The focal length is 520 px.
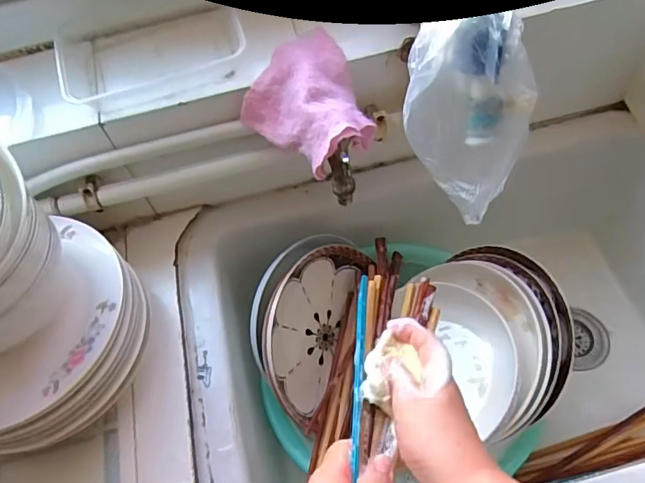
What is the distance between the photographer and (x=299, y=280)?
56.7 cm

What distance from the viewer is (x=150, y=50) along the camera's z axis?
53.1cm

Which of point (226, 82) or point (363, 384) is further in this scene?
point (226, 82)

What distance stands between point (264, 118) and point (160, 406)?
0.285 metres

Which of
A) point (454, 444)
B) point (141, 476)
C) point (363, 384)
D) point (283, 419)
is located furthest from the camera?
point (283, 419)

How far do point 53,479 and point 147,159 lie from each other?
0.305 meters

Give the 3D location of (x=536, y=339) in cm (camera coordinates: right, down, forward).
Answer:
(21.1, 9.7, 51.2)

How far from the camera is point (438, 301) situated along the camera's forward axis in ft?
1.999

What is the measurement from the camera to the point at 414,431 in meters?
0.340

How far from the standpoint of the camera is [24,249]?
37.8cm

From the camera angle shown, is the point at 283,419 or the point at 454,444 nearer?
the point at 454,444

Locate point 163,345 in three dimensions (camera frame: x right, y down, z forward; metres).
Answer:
(-0.156, 0.103, 0.511)

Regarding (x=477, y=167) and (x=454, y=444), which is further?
(x=477, y=167)

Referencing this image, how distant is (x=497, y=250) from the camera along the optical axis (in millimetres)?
586

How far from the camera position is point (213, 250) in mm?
578

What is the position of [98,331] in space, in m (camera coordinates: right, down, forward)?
(-0.186, 0.075, 0.432)

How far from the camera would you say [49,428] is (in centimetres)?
42.0

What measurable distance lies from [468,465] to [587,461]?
34.4 centimetres

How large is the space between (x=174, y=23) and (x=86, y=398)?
379mm

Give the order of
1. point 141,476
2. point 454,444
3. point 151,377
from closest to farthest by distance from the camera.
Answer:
point 454,444 → point 141,476 → point 151,377

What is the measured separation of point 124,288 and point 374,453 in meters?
0.254

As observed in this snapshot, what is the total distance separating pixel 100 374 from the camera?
42.9 centimetres

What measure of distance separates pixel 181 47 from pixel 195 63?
0.149 feet
